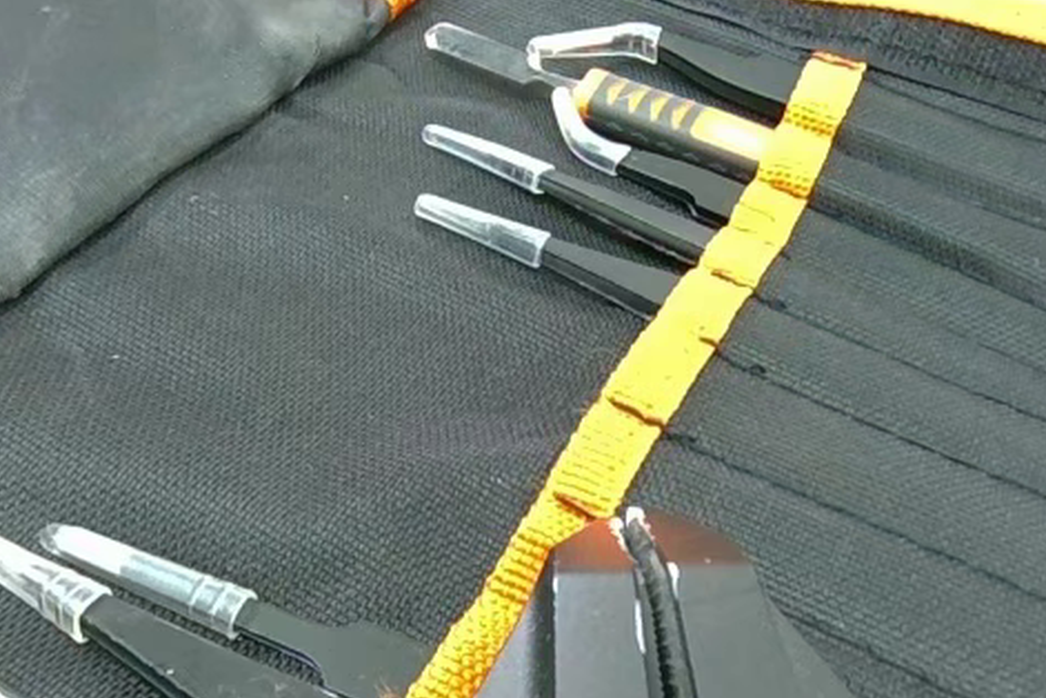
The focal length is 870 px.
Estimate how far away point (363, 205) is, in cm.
14.8
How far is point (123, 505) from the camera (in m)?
0.11
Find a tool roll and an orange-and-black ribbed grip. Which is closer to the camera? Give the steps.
Tool roll: pixel (147, 305), depth ~ 13.1 cm
Orange-and-black ribbed grip: pixel (645, 116), depth ~ 15.8 cm
Comparison: 13.1 < 15.8
Closer: tool roll
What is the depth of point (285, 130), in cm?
16.3
